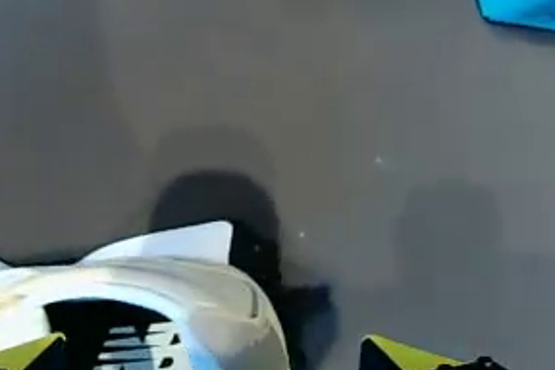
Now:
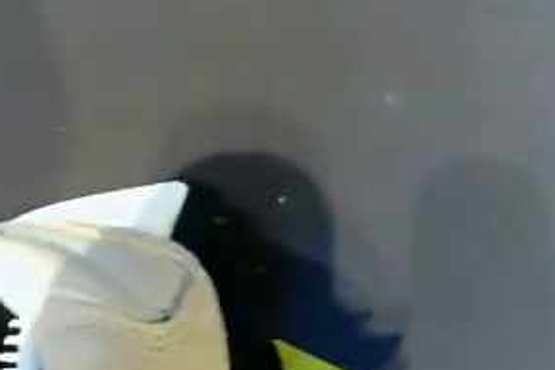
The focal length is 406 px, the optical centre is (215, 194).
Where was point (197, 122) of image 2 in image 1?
[236, 173]
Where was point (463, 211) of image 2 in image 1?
[428, 240]
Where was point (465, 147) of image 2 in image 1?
[432, 193]
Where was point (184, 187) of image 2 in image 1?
[229, 225]
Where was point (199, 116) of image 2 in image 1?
[237, 169]
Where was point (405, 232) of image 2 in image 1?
[384, 256]
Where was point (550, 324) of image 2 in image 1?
[496, 325]
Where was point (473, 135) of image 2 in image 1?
[439, 184]
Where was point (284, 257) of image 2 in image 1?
[297, 274]
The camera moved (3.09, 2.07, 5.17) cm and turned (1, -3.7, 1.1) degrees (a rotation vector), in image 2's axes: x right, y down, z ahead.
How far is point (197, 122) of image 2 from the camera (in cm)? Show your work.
Match in image 1: (236, 173)
Lens distortion: small
With the camera's turn undone = (236, 173) rotated by (-1, 3.7, -1.1) degrees = (262, 179)
Parallax in x = 262 - 197 = 65 px
Pixels from centre = 262 - 215 = 47 px
Depth = (focal length × move right - pixels from centre × move ahead) / parallax = (406 × 3.09 - 47 × 5.17) / 65 = (1254.54 - 242.99) / 65 = 1011.55 / 65 = 15.6 cm
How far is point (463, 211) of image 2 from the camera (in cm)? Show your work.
Match in image 1: (428, 240)
Lens distortion: too large to triangulate
Depth ≈ 15.0 cm
